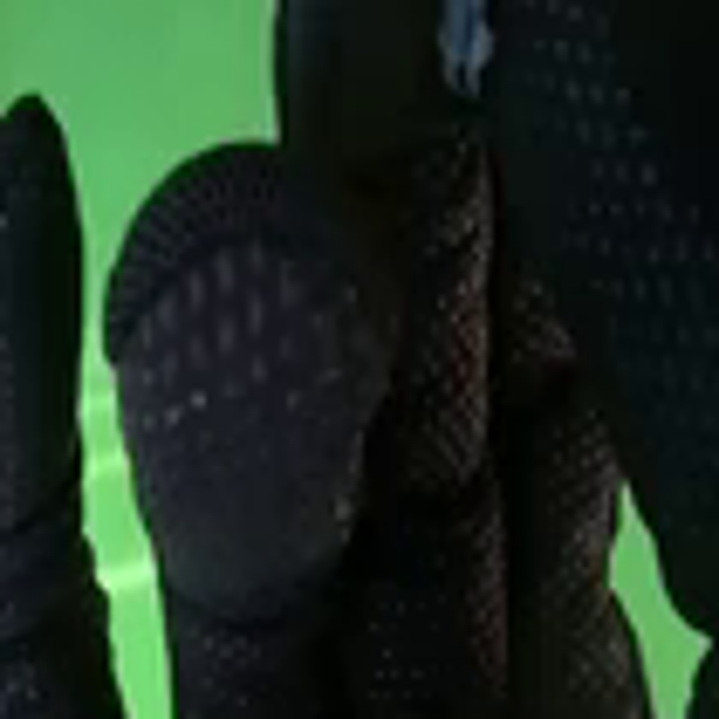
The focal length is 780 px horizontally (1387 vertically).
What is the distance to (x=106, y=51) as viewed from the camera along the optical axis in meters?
0.762

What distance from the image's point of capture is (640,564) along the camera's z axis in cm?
92.4

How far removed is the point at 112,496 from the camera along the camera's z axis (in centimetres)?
79.6

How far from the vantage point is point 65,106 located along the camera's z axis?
0.758m
